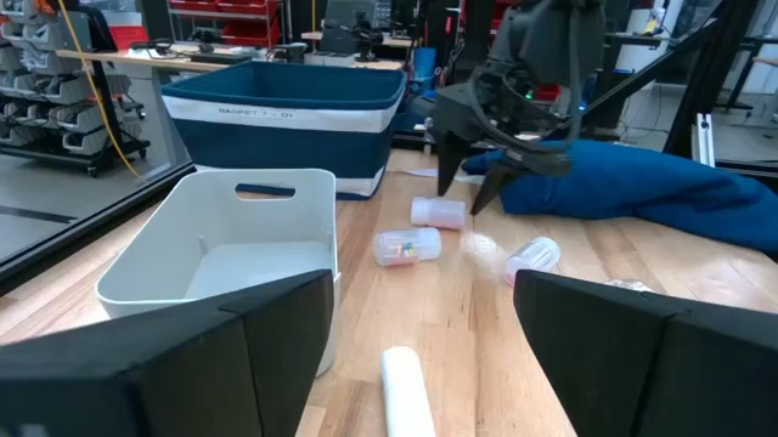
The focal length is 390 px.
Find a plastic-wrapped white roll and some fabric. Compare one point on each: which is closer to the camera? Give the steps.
Plastic-wrapped white roll: pixel (409, 413), depth ≈ 22.3 cm
Fabric: pixel (625, 181), depth ≈ 47.5 cm
Comparison: 22.3 < 47.5
Answer: plastic-wrapped white roll
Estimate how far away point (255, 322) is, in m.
0.064
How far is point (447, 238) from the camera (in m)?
0.442
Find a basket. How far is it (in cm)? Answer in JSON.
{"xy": [265, 114], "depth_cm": 44.6}
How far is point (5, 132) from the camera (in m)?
2.562
